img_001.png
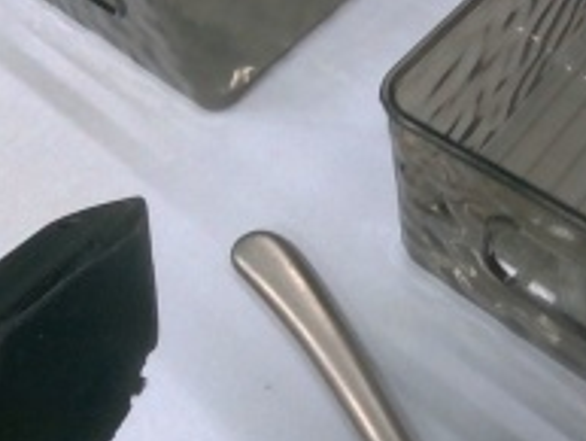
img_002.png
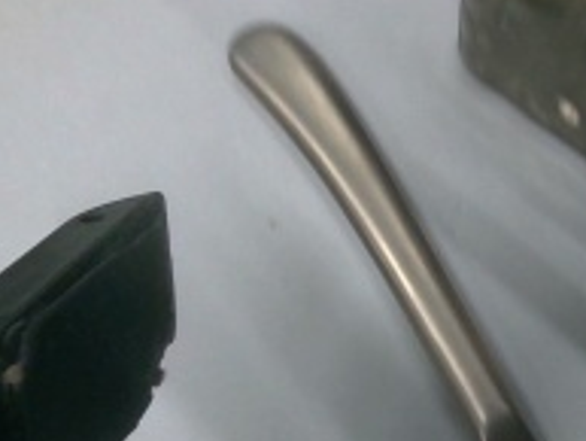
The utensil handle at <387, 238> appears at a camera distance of 14.1 centimeters.
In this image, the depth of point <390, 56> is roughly 16.1 centimeters.
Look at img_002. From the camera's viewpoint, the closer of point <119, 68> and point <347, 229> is point <347, 229>.
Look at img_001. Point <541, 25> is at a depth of 19.9 centimeters.
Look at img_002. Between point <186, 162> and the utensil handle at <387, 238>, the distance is 5.2 centimeters.
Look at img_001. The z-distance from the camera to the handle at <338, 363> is 19.4 centimeters.
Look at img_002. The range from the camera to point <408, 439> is 13.0 centimeters.
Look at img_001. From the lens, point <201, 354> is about 20.9 centimeters away.
